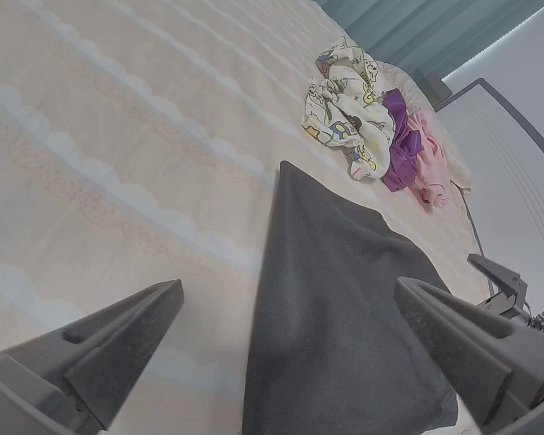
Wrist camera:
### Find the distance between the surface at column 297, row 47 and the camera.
The depth is 37.5 centimetres.

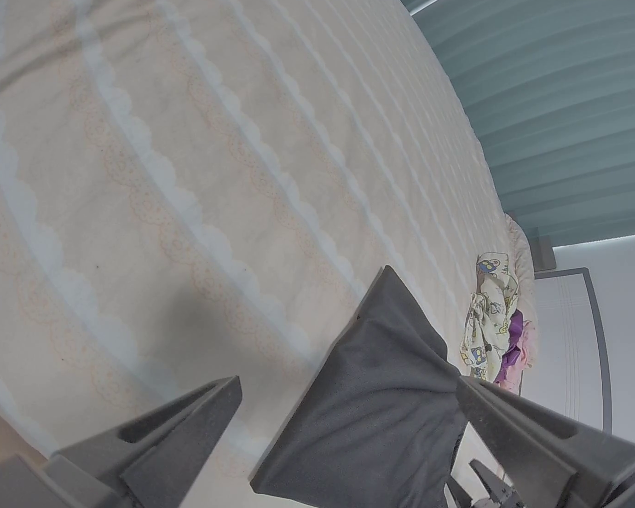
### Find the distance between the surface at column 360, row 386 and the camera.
The depth is 17.5 centimetres.

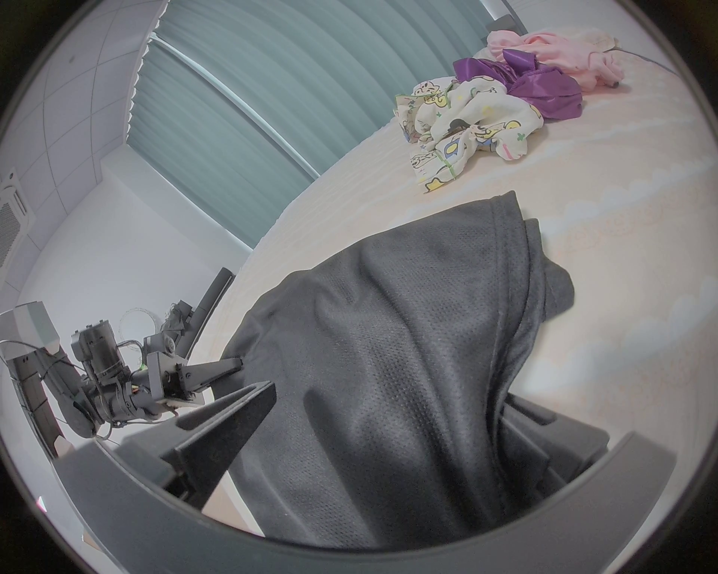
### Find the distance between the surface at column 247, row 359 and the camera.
The depth is 22.0 centimetres.

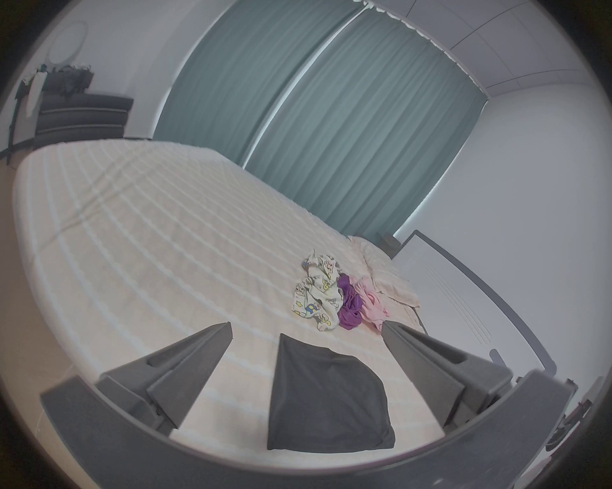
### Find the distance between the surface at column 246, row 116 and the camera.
The depth is 137.2 centimetres.

